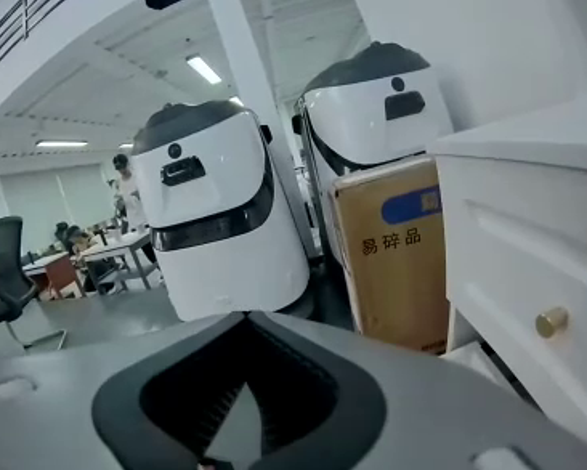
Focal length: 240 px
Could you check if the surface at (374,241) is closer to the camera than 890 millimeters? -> Yep.
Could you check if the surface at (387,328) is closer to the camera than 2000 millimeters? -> Yep.
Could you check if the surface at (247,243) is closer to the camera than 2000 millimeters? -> Yep.
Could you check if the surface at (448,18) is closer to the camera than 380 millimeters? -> Nope.
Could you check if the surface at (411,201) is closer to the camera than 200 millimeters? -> Nope.
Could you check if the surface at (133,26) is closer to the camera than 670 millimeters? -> Nope.
